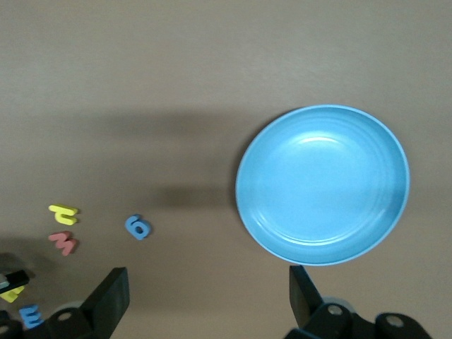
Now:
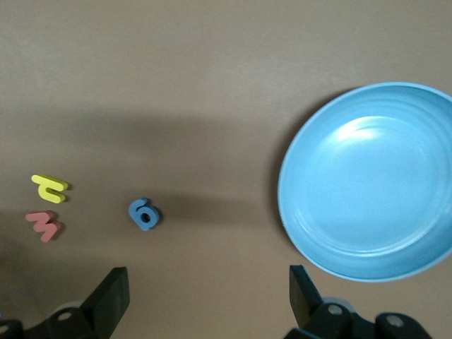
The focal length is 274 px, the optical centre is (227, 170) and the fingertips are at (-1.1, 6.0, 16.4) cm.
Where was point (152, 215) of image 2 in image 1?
[144, 227]
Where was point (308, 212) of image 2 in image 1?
[265, 207]
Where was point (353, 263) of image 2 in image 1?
[305, 250]
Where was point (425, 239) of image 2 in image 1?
[364, 230]
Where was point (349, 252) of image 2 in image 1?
[301, 241]
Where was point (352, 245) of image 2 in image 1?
[303, 236]
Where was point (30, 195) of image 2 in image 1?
[49, 221]
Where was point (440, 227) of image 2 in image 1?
[375, 220]
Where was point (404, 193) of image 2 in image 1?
[346, 194]
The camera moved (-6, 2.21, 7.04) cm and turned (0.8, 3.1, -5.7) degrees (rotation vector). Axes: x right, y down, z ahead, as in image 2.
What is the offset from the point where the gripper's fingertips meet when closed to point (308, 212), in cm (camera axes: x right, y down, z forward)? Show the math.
In image 1: (265, 207)
Lens distortion: small
Without the rotation = (265, 207) rotated by (-0.8, -3.1, 5.7) degrees = (246, 214)
Parallax in x = 246 - 308 = -62 px
Pixels from centre = 246 - 227 = 19 px
Depth = (focal length · move right - pixels from centre · move ahead) / parallax = (274 · (-6) - 19 · 7.04) / (-62) = (-1644 - 133.76) / (-62) = -1777.76 / (-62) = 28.7 cm
Right of the camera = (x - centre x) · depth / focal length = (308 - 227) · 28.7 / 274 = 8.5 cm
Down from the camera = (y - centre y) · depth / focal length = (212 - 170) · 28.7 / 274 = 4.4 cm
From the fingertips = (right, down, depth) - fingertips = (8.5, 4.4, 28.7) - (-1.1, 6.0, 16.4) = (9.6, -1.6, 12.3) cm
Between the fingers? no
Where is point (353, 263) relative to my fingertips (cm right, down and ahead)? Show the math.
In image 1: (305, 250)
Lens distortion: small
Without the rotation = (305, 250) rotated by (-0.8, -3.1, 5.7) degrees = (281, 260)
Parallax in x = 281 - 353 = -72 px
Pixels from centre = 281 - 227 = 54 px
Depth = (focal length · move right - pixels from centre · move ahead) / parallax = (274 · (-6) - 54 · 7.04) / (-72) = (-1644 - 380.16) / (-72) = -2024.16 / (-72) = 28.1 cm
Right of the camera ≈ 13.1 cm
Down from the camera ≈ 9.6 cm
From the fingertips = (right, down, depth) - fingertips = (13.1, 9.6, 28.1) - (-1.1, 6.0, 16.4) = (14.2, 3.6, 11.7) cm
Between the fingers? no
